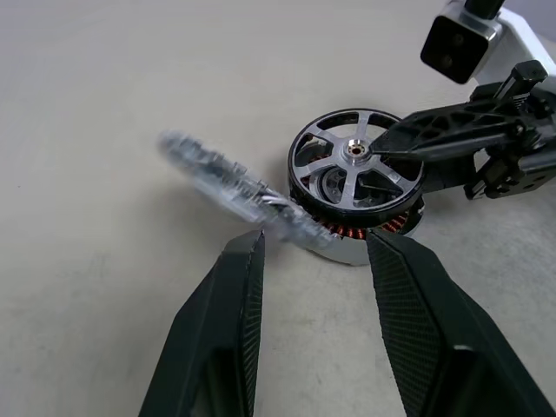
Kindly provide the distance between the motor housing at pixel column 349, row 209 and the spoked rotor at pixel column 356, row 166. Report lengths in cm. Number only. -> 2.8
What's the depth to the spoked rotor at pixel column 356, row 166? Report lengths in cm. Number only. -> 19.3
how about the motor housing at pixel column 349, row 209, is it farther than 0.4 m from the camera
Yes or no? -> No
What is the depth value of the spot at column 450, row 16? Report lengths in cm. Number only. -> 19.4
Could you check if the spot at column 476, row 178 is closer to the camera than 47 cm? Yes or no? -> Yes
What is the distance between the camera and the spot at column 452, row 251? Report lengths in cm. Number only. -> 21.8
